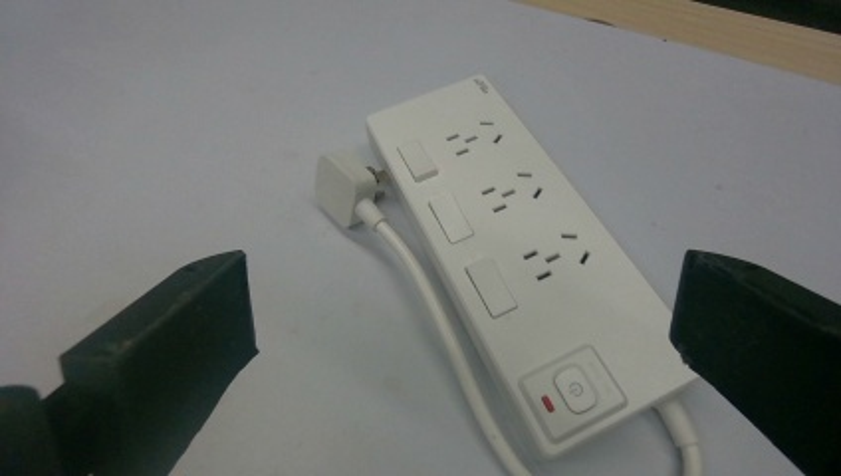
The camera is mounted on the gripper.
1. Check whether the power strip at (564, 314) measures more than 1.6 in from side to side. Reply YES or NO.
YES.
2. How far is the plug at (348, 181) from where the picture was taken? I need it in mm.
It's about 235 mm away.
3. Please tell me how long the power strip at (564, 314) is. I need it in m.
That's around 0.210 m.
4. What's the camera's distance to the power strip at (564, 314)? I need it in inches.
It's about 7.9 in away.
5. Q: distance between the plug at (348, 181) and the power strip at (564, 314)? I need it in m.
It's about 0.130 m.
